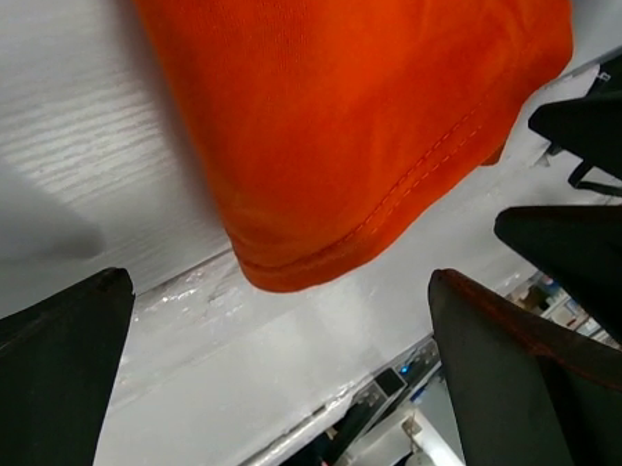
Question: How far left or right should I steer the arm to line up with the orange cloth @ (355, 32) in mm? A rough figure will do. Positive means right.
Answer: 19

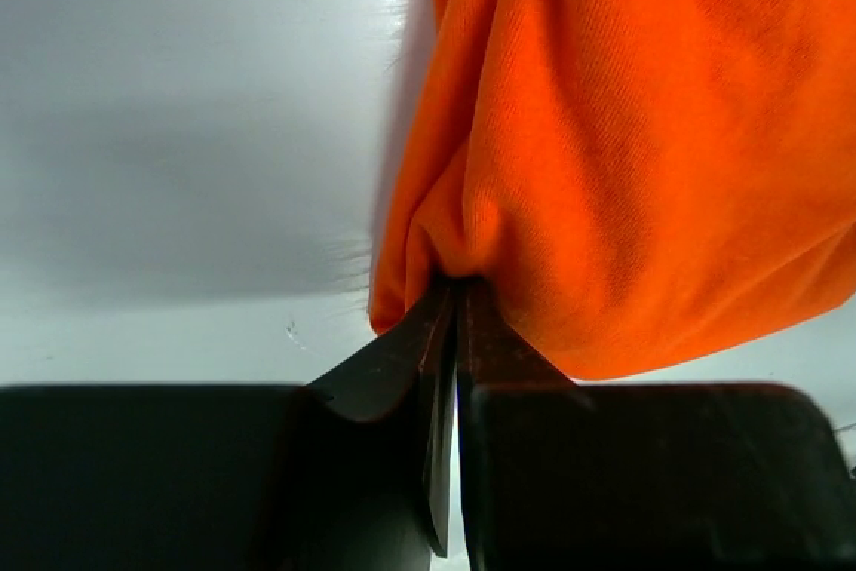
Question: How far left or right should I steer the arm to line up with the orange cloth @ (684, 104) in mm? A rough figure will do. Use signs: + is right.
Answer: 45

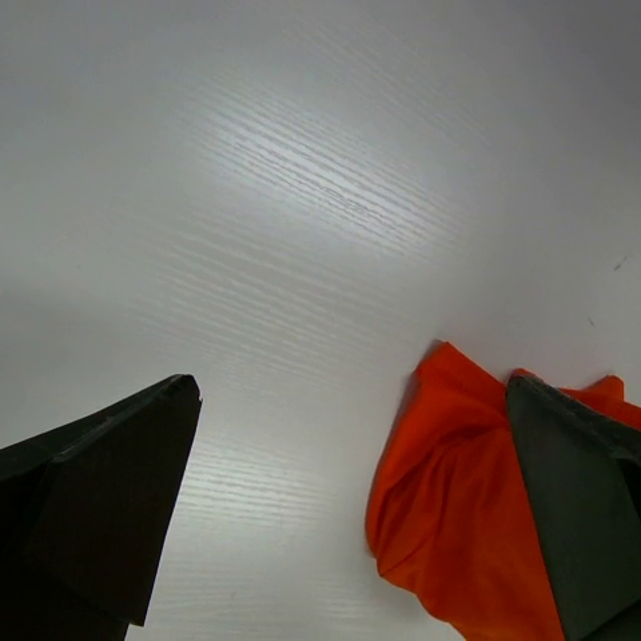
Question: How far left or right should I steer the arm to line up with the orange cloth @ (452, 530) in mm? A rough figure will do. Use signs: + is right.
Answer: 62

